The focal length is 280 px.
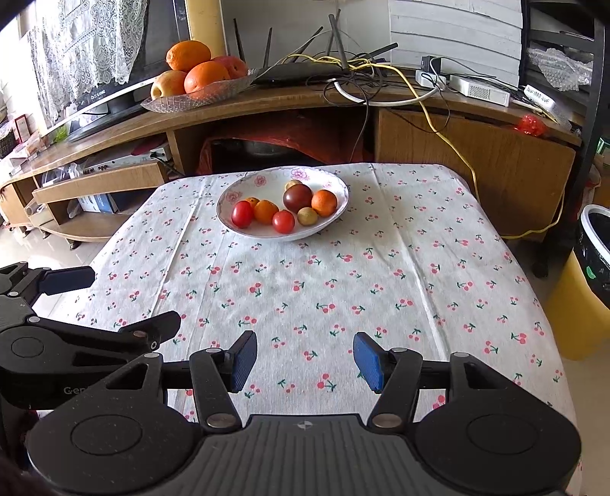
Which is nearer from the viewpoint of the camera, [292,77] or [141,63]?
[292,77]

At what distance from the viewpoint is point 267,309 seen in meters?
0.28

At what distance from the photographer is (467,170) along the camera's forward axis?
0.43 meters

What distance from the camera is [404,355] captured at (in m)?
0.09

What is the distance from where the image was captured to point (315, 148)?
1.685 ft

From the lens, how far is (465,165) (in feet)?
1.40

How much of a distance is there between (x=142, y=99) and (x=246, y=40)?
0.39 metres

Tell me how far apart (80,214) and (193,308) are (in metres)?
0.87

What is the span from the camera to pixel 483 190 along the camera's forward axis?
0.45m

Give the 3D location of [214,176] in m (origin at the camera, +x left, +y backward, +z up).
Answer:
(0.169, -0.481, 0.171)

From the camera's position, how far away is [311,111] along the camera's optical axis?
1.780 ft

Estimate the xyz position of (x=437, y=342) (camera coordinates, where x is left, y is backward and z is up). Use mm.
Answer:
(-118, -230, -66)

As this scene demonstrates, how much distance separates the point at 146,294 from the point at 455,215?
0.41m

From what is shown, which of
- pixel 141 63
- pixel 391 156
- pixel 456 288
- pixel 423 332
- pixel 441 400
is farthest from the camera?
pixel 141 63

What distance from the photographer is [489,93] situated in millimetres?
399

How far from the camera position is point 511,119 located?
35.1cm

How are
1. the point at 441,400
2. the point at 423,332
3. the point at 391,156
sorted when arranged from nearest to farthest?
the point at 441,400
the point at 423,332
the point at 391,156

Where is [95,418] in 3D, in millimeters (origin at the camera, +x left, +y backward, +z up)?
(49, -45, -35)

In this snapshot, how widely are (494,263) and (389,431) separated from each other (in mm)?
309

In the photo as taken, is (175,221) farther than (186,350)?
Yes

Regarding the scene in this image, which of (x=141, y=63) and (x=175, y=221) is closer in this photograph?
(x=175, y=221)

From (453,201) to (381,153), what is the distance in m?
0.16

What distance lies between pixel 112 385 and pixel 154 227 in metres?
0.39
